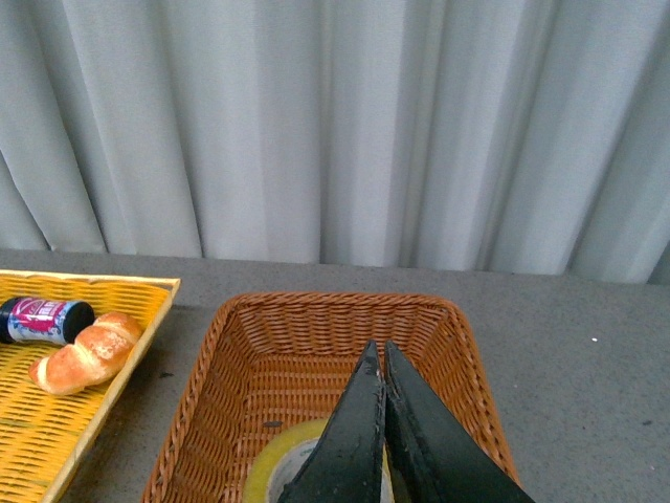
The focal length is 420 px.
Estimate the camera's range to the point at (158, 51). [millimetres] ~461 millimetres.
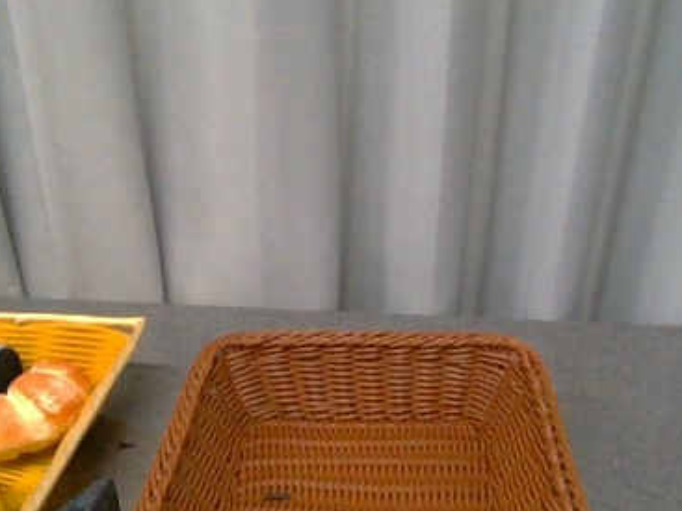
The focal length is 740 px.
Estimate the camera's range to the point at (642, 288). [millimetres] ~714 millimetres.
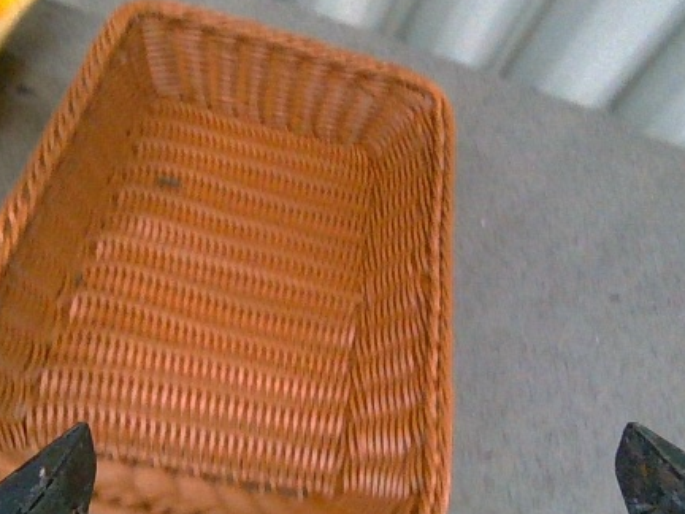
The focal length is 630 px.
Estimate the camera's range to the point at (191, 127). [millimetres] ~455 millimetres.
